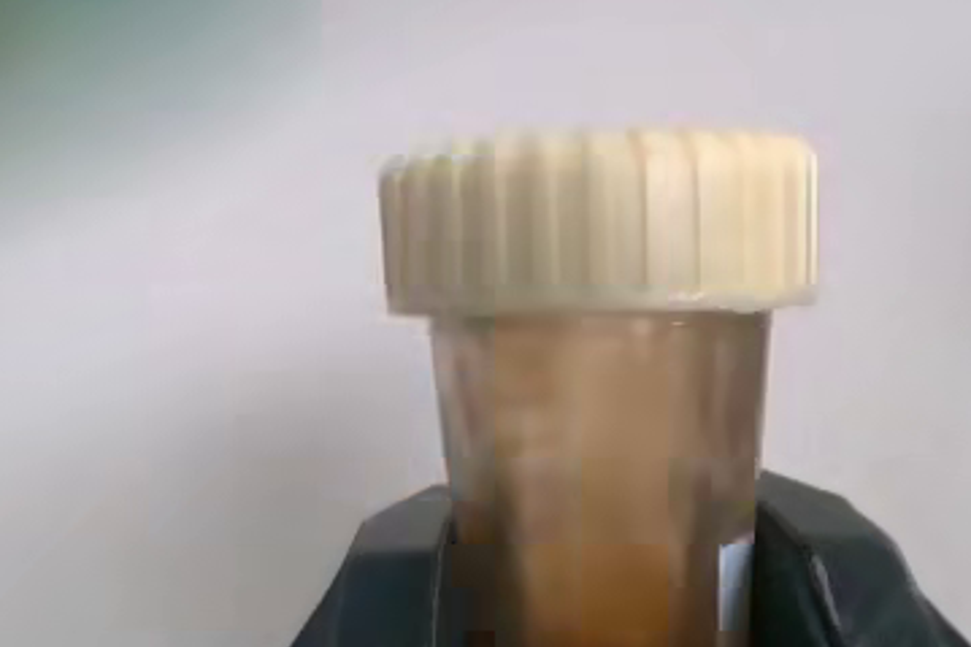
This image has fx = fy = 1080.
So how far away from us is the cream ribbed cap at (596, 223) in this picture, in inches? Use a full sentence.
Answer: The cream ribbed cap at (596, 223) has a depth from the camera of 2.8 in.
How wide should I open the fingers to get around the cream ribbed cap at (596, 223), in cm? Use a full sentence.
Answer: Side to side, the width of the cream ribbed cap at (596, 223) is about 1.2 cm.
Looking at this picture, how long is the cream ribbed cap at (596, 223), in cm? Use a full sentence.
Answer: The overall length of the cream ribbed cap at (596, 223) works out to 3.2 cm.
